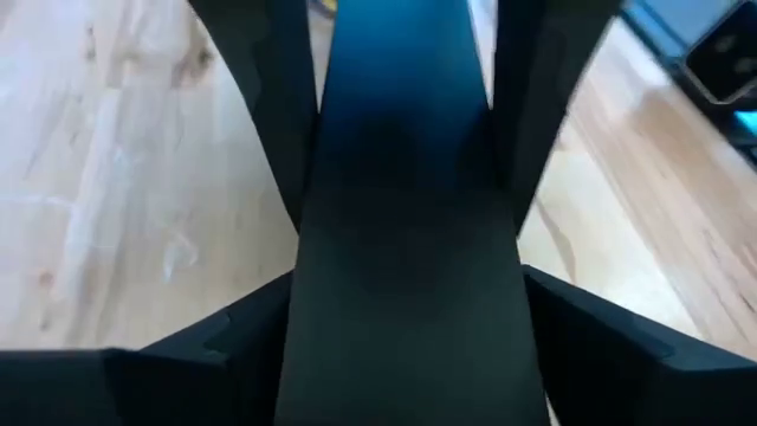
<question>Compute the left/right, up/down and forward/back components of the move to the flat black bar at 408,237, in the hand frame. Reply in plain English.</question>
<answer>Along the gripper's own axes, the flat black bar at 408,237 is offset from the fingertips by 0.4cm to the left, 2.3cm up and 1.9cm back.</answer>
